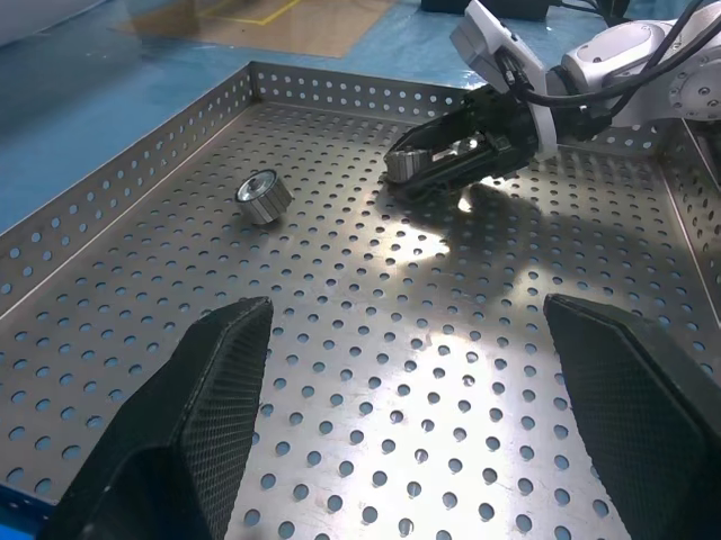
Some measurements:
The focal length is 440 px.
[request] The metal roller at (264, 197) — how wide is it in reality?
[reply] The metal roller at (264, 197) is roughly 0.033m across.
